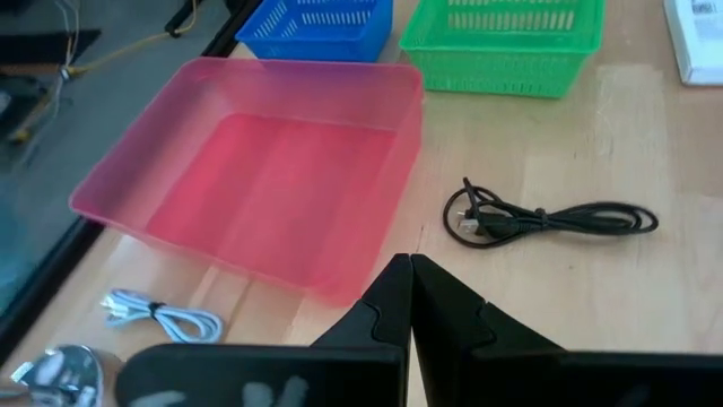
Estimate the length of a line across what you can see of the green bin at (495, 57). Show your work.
Real size: about 14.8 cm
Edges: (401, 48), (599, 48)
Size in pixels = 599 - 401 = 198 px
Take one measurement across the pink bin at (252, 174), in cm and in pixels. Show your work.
Real size: about 19.5 cm
Edges: (216, 261), (282, 62)
Size in pixels = sqrt((282 - 216)^2 + (261 - 62)^2) = 210 px
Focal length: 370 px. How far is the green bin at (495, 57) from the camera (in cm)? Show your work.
Depth = focal length * real size / size in pixels = 370 * 14.8 / 198 = 27.7 cm
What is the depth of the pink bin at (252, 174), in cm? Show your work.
Depth = focal length * real size / size in pixels = 370 * 19.5 / 210 = 34.4 cm
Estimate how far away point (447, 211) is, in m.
0.283
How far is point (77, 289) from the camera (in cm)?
32.9
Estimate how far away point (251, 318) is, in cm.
27.4
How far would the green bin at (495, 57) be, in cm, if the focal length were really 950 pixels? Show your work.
Depth = focal length * real size / size in pixels = 950 * 14.8 / 198 = 71.0 cm
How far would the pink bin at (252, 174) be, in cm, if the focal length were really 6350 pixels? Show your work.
Depth = focal length * real size / size in pixels = 6350 * 19.5 / 210 = 589.6 cm
